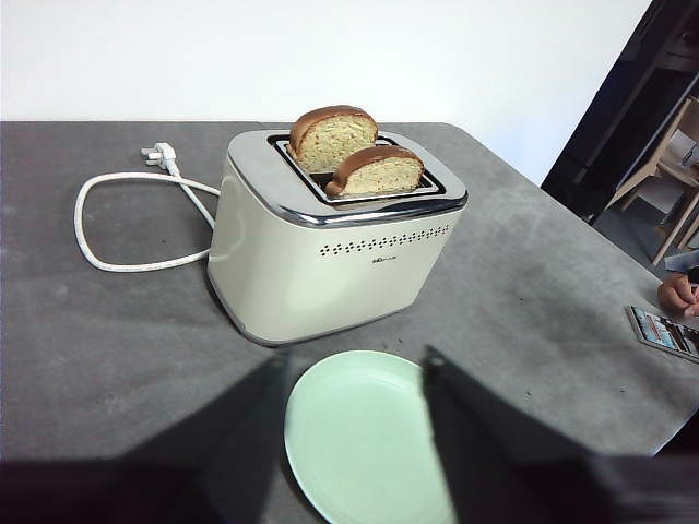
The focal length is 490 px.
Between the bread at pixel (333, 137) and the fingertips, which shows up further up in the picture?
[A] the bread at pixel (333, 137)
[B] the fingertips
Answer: A
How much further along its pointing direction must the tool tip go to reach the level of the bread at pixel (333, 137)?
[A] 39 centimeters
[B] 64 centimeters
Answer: A
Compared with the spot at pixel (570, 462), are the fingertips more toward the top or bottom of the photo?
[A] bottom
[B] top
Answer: B
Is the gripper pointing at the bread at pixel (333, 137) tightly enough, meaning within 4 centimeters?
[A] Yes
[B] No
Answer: A
